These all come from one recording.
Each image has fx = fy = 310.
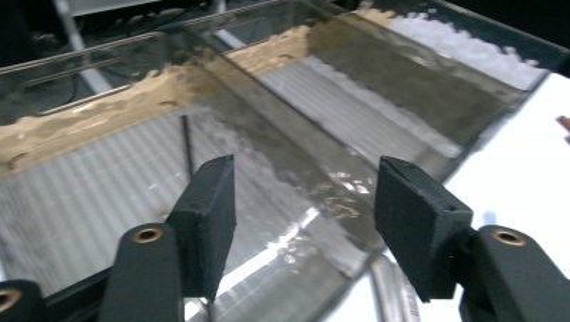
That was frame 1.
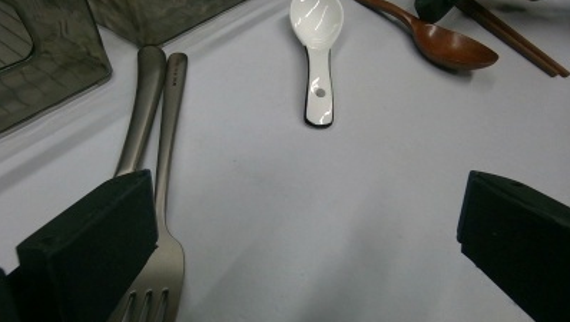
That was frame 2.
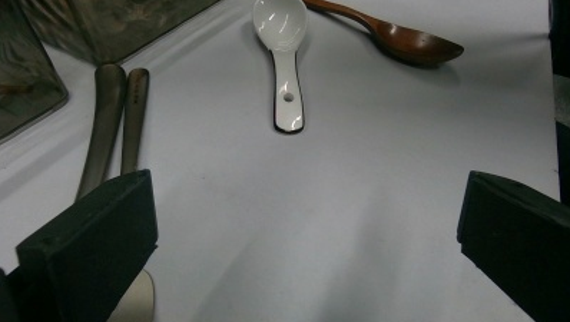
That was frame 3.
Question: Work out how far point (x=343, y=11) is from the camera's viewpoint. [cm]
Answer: 26.1 centimetres.

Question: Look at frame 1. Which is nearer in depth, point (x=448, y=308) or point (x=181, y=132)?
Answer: Point (x=448, y=308).

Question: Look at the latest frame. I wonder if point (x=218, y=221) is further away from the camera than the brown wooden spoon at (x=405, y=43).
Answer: No.

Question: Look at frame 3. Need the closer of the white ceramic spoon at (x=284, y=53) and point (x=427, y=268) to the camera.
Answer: Point (x=427, y=268).

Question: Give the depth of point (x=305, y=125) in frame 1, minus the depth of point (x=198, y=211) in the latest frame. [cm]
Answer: 7.4 centimetres.

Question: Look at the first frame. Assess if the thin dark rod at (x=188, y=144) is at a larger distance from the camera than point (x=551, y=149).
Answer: No.

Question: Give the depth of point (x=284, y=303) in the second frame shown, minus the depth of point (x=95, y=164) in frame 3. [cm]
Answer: -2.6 centimetres.

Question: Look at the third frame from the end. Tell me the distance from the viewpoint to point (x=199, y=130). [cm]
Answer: 30.0 centimetres.

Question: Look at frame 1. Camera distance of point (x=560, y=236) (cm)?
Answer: 27.0 centimetres.

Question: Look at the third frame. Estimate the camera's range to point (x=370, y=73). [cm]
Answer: 22.2 centimetres.

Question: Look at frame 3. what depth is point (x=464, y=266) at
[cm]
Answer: 13.8 centimetres.

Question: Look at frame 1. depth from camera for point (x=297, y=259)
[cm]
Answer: 22.6 centimetres.

